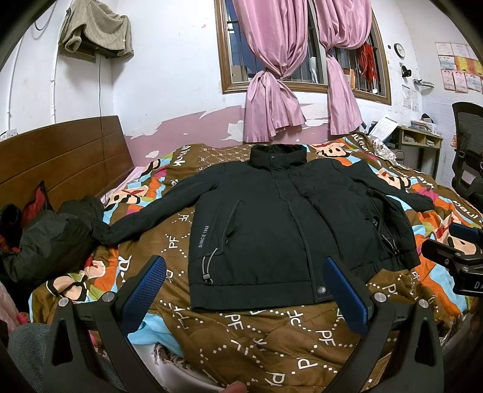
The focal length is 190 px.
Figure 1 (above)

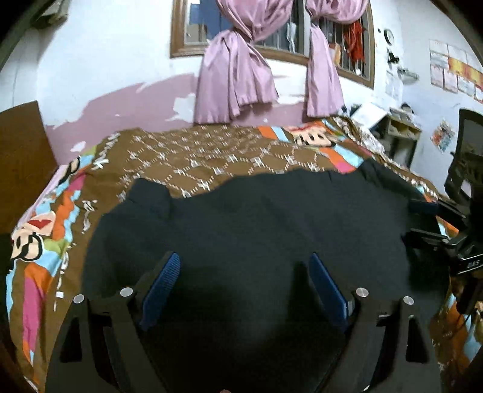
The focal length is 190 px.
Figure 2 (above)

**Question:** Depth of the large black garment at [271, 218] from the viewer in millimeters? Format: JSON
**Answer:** {"estimate_mm": 181}

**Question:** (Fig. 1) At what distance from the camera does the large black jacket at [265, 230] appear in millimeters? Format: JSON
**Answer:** {"estimate_mm": 348}

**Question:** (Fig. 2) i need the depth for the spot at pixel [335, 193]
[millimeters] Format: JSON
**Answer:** {"estimate_mm": 222}

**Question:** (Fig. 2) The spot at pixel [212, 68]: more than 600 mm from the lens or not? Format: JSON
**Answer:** {"estimate": true}

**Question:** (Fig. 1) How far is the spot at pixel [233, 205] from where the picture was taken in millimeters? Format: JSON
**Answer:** {"estimate_mm": 442}

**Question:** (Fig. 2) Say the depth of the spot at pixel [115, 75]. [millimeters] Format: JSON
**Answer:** {"estimate_mm": 632}

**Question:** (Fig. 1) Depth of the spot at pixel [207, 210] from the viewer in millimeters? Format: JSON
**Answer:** {"estimate_mm": 431}

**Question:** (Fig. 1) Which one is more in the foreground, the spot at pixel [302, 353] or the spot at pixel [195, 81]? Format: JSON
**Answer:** {"estimate": "spot at pixel [302, 353]"}

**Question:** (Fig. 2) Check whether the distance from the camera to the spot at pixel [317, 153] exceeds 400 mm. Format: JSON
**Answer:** {"estimate": true}

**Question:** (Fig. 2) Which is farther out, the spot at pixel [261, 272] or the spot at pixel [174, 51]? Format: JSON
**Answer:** {"estimate": "spot at pixel [174, 51]"}

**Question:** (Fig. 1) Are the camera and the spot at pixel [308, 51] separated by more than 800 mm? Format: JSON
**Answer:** {"estimate": true}

